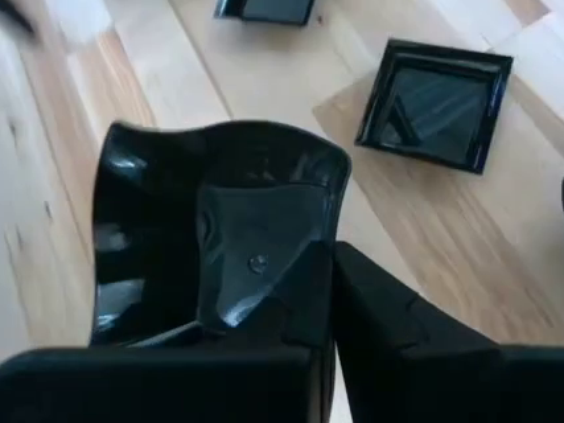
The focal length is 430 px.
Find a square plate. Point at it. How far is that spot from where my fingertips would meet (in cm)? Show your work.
Where the fingertips would meet: pixel (331, 264), depth ≈ 11.0 cm
Square plate: pixel (440, 85), depth ≈ 22.4 cm
Forward = object depth - fingertip depth = 22.4 - 11.0 = 11.4 cm
Right of the fingertips ≈ 6.8 cm
Down from the fingertips ≈ -7.4 cm
Total distance = sqrt(forward^2 + right^2 + down^2) = sqrt(11.4^2 + 6.8^2 + (-7.4)^2) = 15.2 cm
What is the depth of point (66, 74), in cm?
30.8
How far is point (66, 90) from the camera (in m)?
0.30
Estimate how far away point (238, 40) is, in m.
0.27
